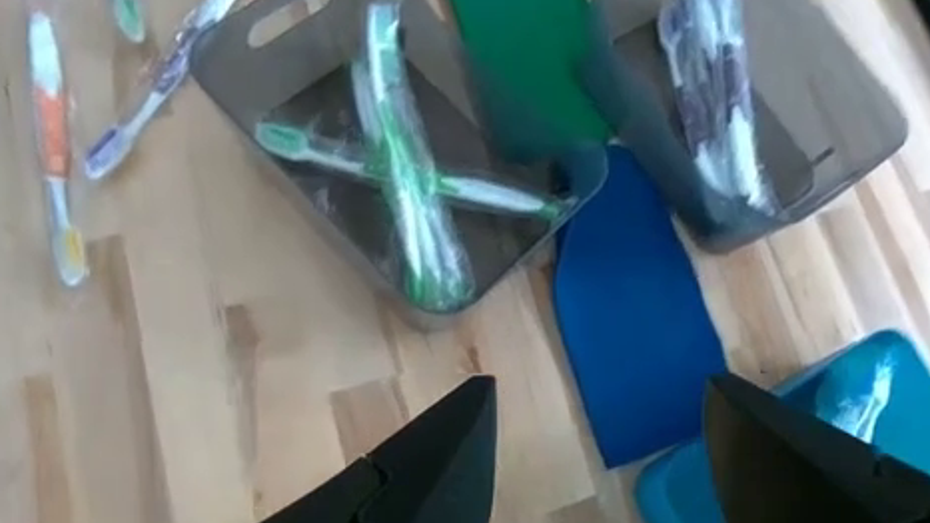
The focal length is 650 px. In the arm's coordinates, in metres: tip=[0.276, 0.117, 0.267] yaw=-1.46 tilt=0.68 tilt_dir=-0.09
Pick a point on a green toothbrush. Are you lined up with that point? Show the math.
Green toothbrush: at (126, 6)
Where the gripper would land, going straight down: (485, 462)
Gap right in the image ≈ -0.238 m
Gap up in the image ≈ 0.271 m
Image right, in the arm's axes = (cos(yaw), sin(yaw)) = (cos(-1.46), sin(-1.46)) = (0.111, -0.994)
Image up, in the arm's axes = (-sin(yaw), cos(yaw)) = (0.994, 0.111)
Move = gap right · image right + gap up · image up = -0.238 · (0.111, -0.994) + 0.271 · (0.994, 0.111) = (0.243, 0.267) m
Target = tip + move = (0.276, 0.117) + (0.243, 0.267) = (0.519, 0.384) m
Distance to move = √(0.243² + 0.267²) = 0.361 m
Lined up (within 0.02 m)? 0.361 ≥ 0.02, so no
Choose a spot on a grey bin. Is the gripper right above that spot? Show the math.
Grey bin: at (282, 78)
Where the gripper would land, going straight down: (485, 462)
Gap right in the image ≈ -0.133 m
Gap up in the image ≈ 0.218 m
Image right, in the arm's axes = (cos(yaw), sin(yaw)) = (cos(-1.46), sin(-1.46)) = (0.111, -0.994)
Image up, in the arm's axes = (-sin(yaw), cos(yaw)) = (0.994, 0.111)
Move = gap right · image right + gap up · image up = -0.133 · (0.111, -0.994) + 0.218 · (0.994, 0.111) = (0.202, 0.156) m
Target = tip + move = (0.276, 0.117) + (0.202, 0.156) = (0.478, 0.273) m
Distance to move = √(0.202² + 0.156²) = 0.255 m
Lined up (within 0.02 m)? 0.255 ≥ 0.02, so no
